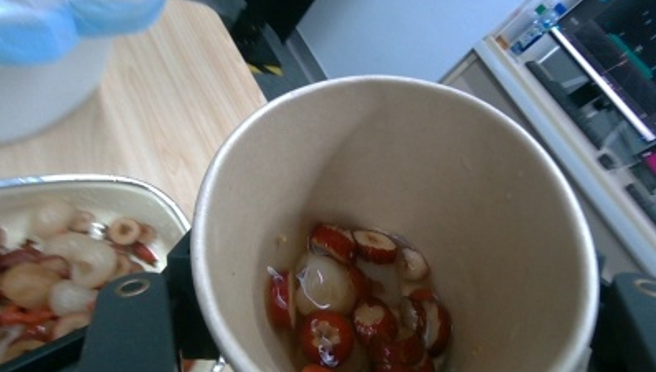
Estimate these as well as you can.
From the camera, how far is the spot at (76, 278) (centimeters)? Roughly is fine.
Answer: 17
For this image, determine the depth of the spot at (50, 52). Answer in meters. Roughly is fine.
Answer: 0.23
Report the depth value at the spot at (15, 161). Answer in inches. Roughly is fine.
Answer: 12
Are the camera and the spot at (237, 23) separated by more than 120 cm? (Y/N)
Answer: Y.
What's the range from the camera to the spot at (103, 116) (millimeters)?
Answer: 383
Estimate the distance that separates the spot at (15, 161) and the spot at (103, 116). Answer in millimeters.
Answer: 93
